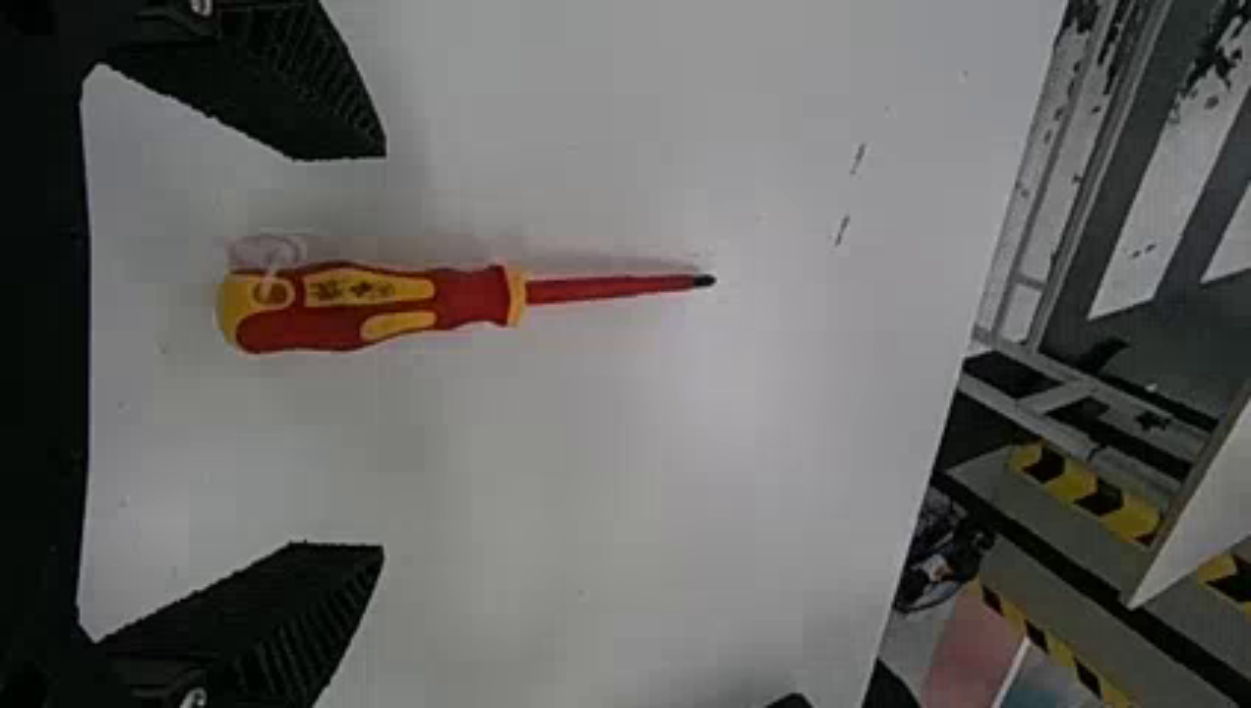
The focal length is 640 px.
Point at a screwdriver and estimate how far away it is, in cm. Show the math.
Pixel: (473, 296)
Edge pixels: (219, 310), (658, 293)
Span in the image = sqrt((658 - 219)**2 + (310 - 293)**2) = 439 px
Real span ~ 16.9 cm
Depth = focal length * real span / span in the image = 640 * 16.9 / 439 = 24.6 cm
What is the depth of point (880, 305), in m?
0.383
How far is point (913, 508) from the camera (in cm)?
51.3
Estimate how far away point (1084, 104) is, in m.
1.531
